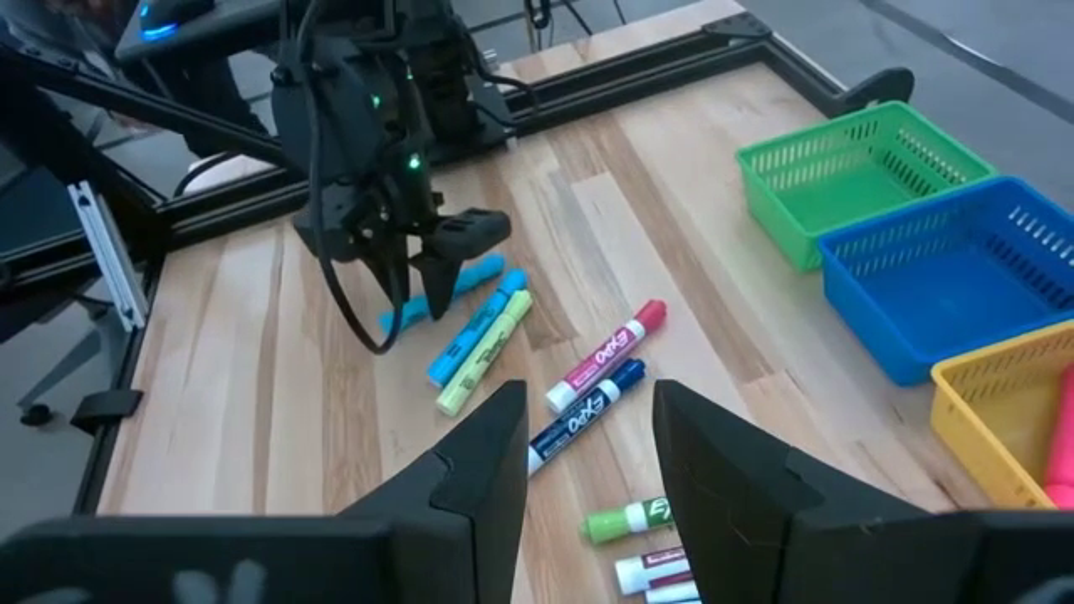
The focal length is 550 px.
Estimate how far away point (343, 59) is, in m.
0.310
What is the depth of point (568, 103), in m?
0.622
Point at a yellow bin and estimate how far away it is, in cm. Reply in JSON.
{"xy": [997, 383], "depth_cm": 33.1}
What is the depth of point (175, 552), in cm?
3.6
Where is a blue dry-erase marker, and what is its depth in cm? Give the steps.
Location: (445, 366)
Endpoints: (433, 381), (522, 272)
Size in the image = √((522 − 433)² + (381 − 272)²) = 141 px
Physical size ≈ 12.0 cm
Depth = focal length × physical size / size in the image = 550 × 12.0 / 141 = 46.8 cm
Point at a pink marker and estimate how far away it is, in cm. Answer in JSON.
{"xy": [598, 363], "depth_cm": 40.1}
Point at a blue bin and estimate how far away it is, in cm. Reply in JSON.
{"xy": [948, 274], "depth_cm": 40.8}
